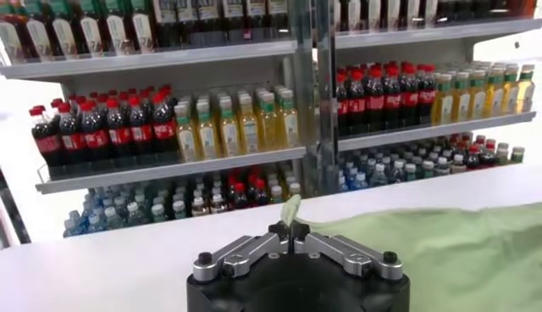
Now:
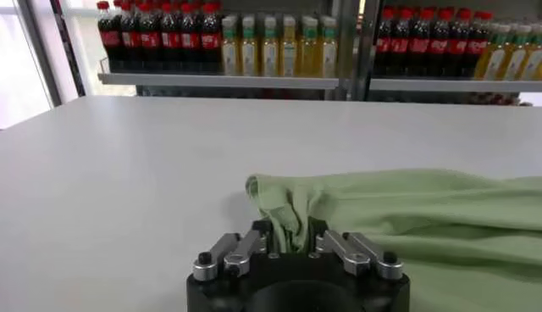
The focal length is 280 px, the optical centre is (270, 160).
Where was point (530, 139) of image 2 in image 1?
out of view
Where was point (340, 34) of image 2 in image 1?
[298, 102]
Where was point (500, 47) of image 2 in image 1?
[447, 94]
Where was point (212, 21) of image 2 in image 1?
[164, 110]
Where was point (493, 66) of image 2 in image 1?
[446, 111]
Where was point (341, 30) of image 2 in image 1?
[298, 99]
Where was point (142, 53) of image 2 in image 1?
[88, 154]
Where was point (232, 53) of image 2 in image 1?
[190, 139]
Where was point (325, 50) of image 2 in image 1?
[286, 121]
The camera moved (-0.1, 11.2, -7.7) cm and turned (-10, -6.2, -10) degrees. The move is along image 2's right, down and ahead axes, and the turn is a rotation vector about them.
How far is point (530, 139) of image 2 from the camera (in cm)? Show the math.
In image 1: out of view, so can't triangulate
Depth by eye ≈ 41.3 cm
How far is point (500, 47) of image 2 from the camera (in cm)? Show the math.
In image 1: (447, 94)
Lens distortion: small
Corrected for the turn = (447, 94) rotated by (10, 6.2, 10) degrees = (518, 72)
Shift in y = 72 - 47 = 25 px
Pixels from centre = 72 - 160 = -88 px
Depth = (focal length · move down - pixels from centre · move ahead) / shift = (280 · 11.2 - (-88) · (-7.7)) / 25 = (3136 - 677.6) / 25 = 2458.4 / 25 = 98.3 cm
